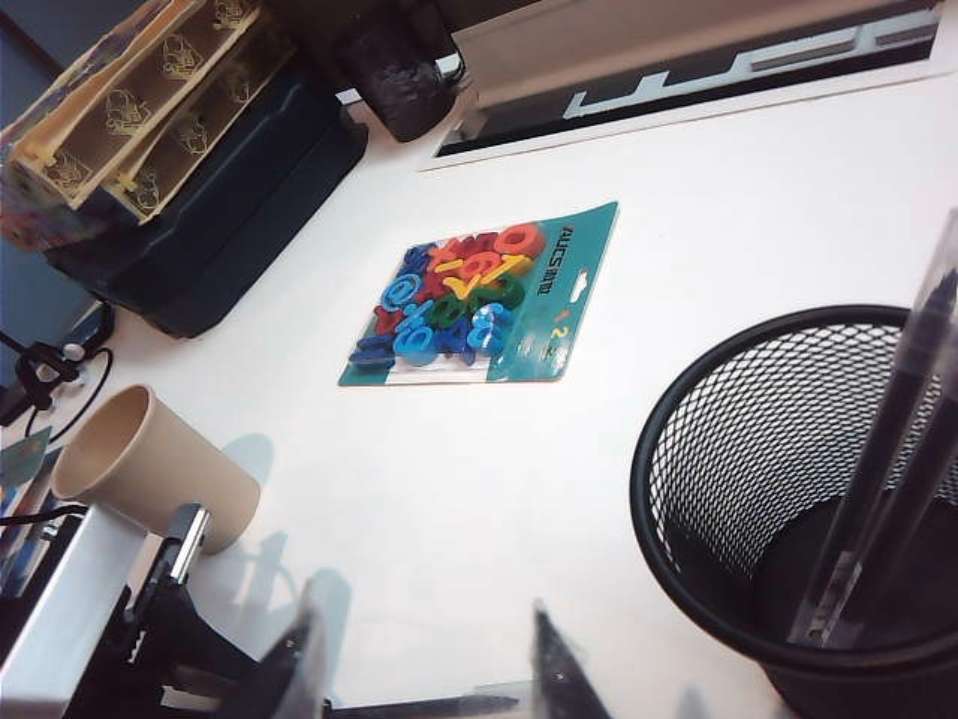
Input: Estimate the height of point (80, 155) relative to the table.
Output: 6.5 inches
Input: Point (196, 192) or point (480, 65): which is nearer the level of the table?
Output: point (480, 65)
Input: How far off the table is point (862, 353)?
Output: 3.4 inches
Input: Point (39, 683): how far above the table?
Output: 5.2 inches
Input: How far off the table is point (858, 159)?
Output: 0.0 inches
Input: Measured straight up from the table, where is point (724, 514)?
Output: 1.9 inches
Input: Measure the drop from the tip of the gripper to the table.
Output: 6.6 inches
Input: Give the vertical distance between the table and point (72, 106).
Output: 7.6 inches
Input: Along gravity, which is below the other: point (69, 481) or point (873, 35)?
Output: point (873, 35)
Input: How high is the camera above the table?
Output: 9.7 inches
